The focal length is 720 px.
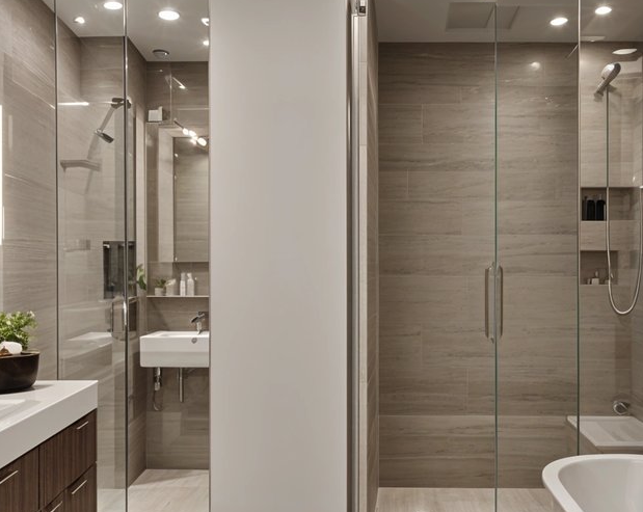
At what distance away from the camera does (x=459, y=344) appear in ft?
12.5

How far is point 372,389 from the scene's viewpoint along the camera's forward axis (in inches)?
136

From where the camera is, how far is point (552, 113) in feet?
10.8

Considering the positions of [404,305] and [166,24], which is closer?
[166,24]

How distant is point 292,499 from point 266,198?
1.40 meters

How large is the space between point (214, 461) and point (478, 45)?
235 cm

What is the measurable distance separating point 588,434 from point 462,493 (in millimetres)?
783

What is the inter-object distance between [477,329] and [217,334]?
126 centimetres

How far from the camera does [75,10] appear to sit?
3.57m

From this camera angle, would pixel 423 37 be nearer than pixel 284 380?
No

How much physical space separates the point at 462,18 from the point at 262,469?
7.77 ft

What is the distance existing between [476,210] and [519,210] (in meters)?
0.33

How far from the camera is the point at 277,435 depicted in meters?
3.35

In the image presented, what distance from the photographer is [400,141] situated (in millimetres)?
4269

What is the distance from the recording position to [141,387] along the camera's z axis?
11.6ft

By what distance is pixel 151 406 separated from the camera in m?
3.52

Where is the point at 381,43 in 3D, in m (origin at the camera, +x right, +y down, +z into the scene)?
(0.36, -1.22, 4.26)

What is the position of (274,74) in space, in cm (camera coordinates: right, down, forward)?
(-21, -83, 340)

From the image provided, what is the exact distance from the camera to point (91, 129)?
3546 millimetres

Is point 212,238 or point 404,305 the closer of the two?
point 212,238

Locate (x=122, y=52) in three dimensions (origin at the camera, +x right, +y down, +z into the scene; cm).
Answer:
(-93, -95, 356)
